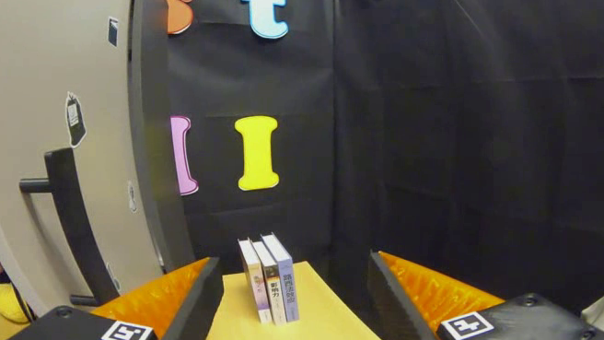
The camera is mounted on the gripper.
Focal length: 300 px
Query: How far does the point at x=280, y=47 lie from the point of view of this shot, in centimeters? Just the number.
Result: 112.6
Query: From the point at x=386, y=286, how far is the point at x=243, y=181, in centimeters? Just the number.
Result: 107.9
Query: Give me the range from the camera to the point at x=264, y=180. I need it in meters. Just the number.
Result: 1.202
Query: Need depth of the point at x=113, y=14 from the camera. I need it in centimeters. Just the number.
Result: 29.8
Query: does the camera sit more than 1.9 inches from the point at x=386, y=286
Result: yes
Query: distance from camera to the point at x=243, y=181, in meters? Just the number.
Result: 1.165
